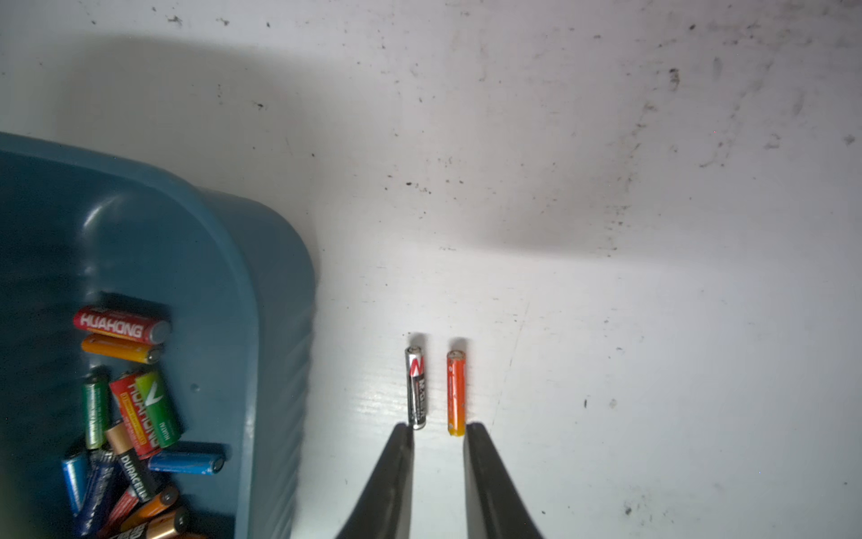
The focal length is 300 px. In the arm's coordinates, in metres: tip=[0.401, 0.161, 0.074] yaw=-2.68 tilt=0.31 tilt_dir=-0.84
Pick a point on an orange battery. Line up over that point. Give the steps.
Orange battery: pixel (456, 360)
Spot straight below the gripper: (443, 346)
Offset right in the picture ≈ 0.007 m
Offset up in the picture ≈ -0.004 m
Picture right, in the arm's axes = (cos(yaw), sin(yaw)) = (cos(-2.68), sin(-2.68)) = (-0.895, -0.445)
Picture up, in the arm's axes = (-sin(yaw), cos(yaw)) = (0.445, -0.895)
Move = offset right × picture right + offset up × picture up = 0.007 × (-0.895, -0.445) + (-0.004) × (0.445, -0.895) = (-0.008, 0.000) m
New position = tip + move = (0.401, 0.161) + (-0.008, 0.000) = (0.393, 0.161) m
Length of the move = √((-0.008)² + 0.000²) = 0.008 m
Lined up to begin with (within 0.02 m)? 0.008 < 0.02, so yes
